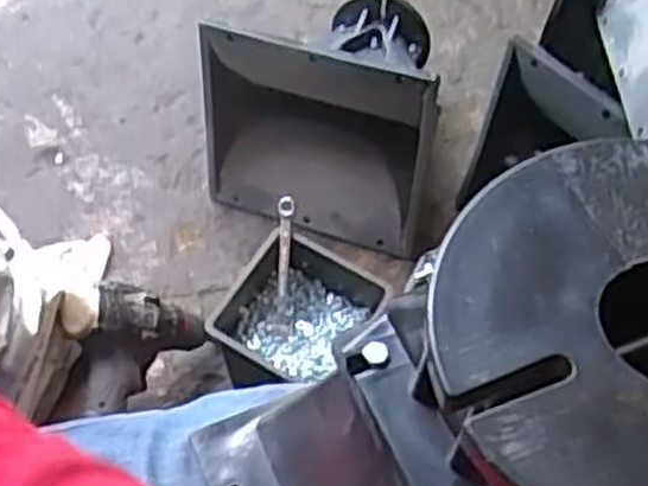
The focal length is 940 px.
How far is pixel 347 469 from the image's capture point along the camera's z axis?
41.9 centimetres

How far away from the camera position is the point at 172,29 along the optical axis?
1.207 m

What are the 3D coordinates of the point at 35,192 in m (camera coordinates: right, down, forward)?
(-0.333, -0.058, 1.065)

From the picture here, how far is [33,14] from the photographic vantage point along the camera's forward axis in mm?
1234

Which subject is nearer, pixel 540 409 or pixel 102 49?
pixel 540 409

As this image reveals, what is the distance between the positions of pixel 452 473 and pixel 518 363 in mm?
147

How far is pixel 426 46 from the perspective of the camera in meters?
1.101

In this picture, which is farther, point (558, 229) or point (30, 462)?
point (30, 462)

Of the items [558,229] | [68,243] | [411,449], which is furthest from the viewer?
[68,243]

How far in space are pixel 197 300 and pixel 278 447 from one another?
56.8cm

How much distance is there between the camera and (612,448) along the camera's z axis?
216 mm

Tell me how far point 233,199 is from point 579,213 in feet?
2.707

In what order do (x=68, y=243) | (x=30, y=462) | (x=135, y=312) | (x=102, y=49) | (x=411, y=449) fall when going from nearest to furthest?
(x=30, y=462)
(x=411, y=449)
(x=135, y=312)
(x=68, y=243)
(x=102, y=49)

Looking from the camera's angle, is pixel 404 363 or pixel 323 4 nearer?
pixel 404 363

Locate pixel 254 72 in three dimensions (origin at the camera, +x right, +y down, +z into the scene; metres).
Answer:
(-0.070, -0.172, 0.943)

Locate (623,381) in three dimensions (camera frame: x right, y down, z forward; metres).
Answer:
(0.071, 0.033, 0.225)

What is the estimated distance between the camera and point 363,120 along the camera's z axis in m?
0.958

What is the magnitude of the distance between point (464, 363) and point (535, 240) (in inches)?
1.68

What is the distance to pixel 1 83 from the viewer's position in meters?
1.158

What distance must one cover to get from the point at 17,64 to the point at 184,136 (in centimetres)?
25.7

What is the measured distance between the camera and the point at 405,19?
1077 mm

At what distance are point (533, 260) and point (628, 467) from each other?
0.059 metres

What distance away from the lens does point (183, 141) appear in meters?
1.112
